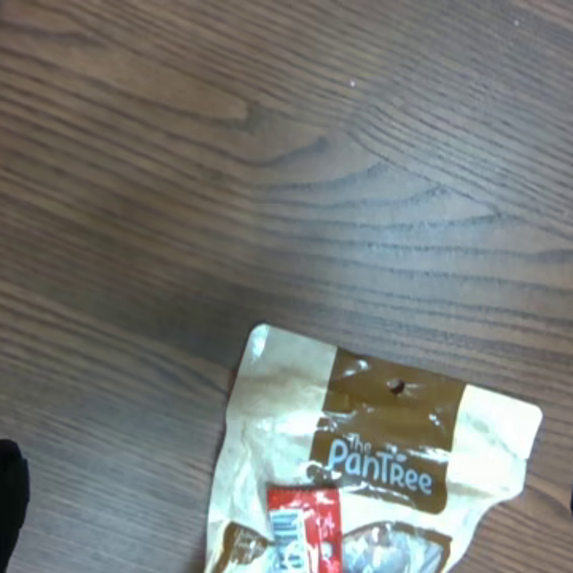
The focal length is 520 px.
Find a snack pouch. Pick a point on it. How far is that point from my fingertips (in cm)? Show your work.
Where the fingertips would meet: at (288, 470), depth ≈ 9.5 cm
Snack pouch: at (352, 424), depth ≈ 25.0 cm
Forward = object depth - fingertip depth = 25.0 - 9.5 = 15.5 cm
Right of the fingertips ≈ 3.0 cm
Down from the fingertips ≈ 3.2 cm
Total distance = √(forward² + right² + down²) = √(15.5² + 3.0² + 3.2²) = 16.1 cm
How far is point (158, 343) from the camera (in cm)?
25.5
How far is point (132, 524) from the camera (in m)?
0.270
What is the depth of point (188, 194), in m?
0.245
